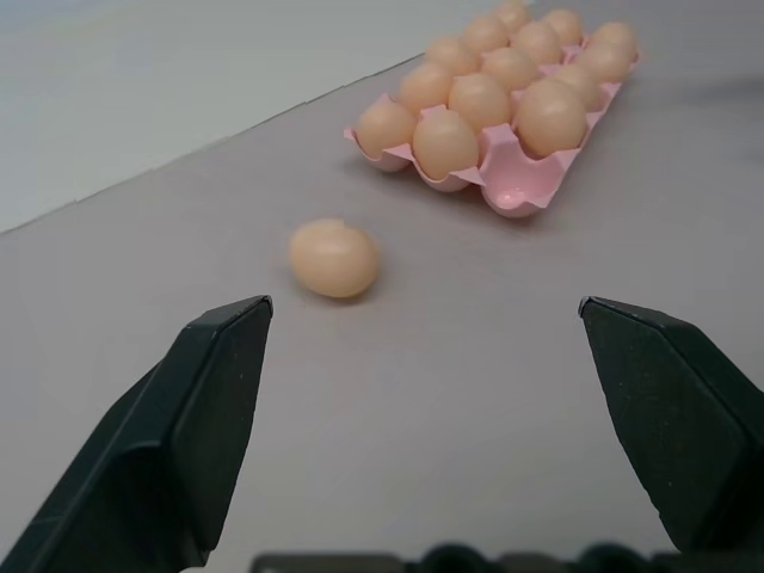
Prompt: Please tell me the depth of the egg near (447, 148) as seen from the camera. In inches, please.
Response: 10.5

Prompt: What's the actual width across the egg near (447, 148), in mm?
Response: 37

